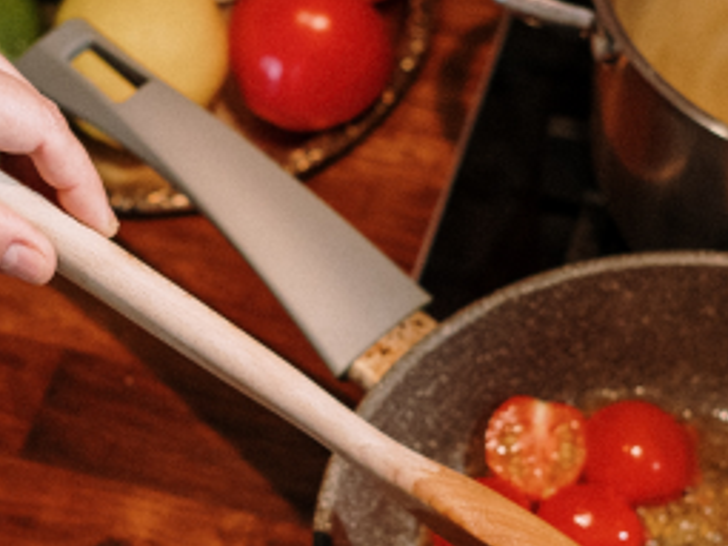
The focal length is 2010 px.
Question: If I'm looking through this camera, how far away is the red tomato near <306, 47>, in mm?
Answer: 748 millimetres

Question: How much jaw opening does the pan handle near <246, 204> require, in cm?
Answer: 3.0 centimetres

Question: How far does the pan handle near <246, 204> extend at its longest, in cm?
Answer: 16.5 centimetres

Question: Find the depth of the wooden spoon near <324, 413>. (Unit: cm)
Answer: 58.7 centimetres

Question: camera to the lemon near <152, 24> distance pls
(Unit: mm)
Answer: 763 millimetres

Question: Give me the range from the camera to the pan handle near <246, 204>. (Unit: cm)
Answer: 70.1 centimetres

